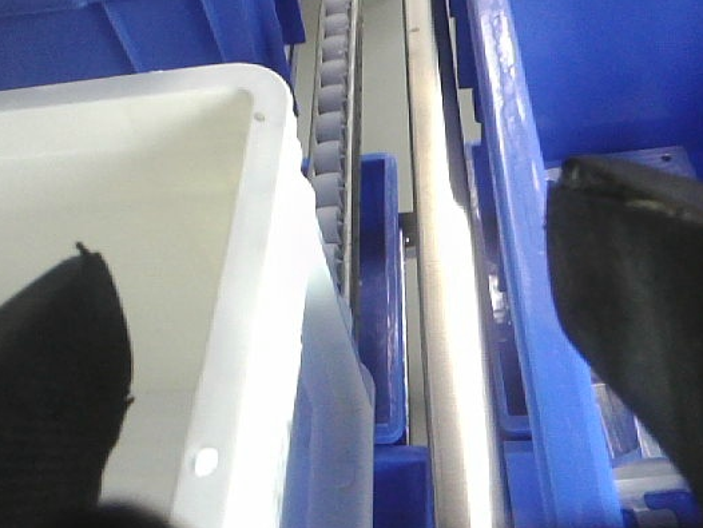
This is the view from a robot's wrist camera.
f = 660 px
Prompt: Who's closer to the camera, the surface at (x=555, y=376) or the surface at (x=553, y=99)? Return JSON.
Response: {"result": "surface at (x=555, y=376)"}

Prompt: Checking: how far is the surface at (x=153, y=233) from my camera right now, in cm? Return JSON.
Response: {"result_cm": 33.2}

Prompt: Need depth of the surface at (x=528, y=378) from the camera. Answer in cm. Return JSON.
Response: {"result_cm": 21.9}

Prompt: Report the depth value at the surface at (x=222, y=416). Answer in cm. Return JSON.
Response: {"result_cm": 17.5}

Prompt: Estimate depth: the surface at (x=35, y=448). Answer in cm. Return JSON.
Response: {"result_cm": 9.1}

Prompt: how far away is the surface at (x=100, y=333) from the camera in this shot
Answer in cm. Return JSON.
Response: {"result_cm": 11.0}

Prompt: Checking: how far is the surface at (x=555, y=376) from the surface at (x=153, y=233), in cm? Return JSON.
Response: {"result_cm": 20.8}

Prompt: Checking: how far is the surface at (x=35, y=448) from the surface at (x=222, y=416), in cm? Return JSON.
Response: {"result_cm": 8.6}

